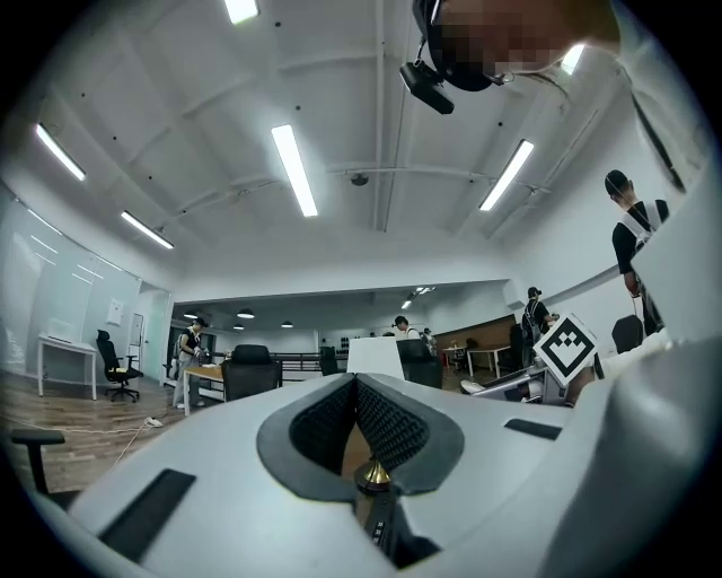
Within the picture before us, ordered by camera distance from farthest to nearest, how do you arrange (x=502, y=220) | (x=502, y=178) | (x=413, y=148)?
(x=502, y=220), (x=413, y=148), (x=502, y=178)

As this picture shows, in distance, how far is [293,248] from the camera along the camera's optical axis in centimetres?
348.6

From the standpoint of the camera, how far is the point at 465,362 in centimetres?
503.1

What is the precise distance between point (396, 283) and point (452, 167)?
2.27m

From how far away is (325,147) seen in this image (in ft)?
6.62

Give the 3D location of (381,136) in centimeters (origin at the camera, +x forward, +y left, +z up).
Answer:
(173.1, -29.1, 197.1)

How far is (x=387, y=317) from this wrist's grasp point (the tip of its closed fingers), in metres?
5.56

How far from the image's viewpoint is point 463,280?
125.41 inches

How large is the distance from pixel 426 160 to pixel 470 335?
548.5 centimetres

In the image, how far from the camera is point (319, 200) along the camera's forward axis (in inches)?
116.50

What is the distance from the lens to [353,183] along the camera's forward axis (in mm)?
1797

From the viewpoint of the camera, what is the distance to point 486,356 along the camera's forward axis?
176.27 inches

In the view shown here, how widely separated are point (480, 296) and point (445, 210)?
3.07 metres

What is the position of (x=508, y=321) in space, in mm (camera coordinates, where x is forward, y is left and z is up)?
(3588, -3915, -834)

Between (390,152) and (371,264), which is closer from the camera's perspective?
(390,152)

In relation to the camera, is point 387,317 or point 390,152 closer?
point 390,152

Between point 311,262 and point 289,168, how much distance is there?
79.85 inches

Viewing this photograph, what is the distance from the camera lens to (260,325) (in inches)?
210.94

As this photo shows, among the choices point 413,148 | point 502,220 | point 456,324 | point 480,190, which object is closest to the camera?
point 413,148

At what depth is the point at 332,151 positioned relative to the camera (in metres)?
2.10

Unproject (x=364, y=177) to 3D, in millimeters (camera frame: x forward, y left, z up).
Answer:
(1741, -66, 1281)

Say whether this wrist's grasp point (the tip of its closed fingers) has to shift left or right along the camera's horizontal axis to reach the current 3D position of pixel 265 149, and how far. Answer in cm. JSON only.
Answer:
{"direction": "left", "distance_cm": 140.9}

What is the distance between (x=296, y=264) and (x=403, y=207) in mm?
2444

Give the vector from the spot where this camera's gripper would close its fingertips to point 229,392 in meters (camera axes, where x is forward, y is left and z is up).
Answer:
(1.007, 1.121, -0.832)

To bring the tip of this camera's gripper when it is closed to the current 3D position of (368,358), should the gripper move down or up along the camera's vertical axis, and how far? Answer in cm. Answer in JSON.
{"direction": "down", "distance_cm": 10.8}

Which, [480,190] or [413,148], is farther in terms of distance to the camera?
[480,190]

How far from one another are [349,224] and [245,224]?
2421mm
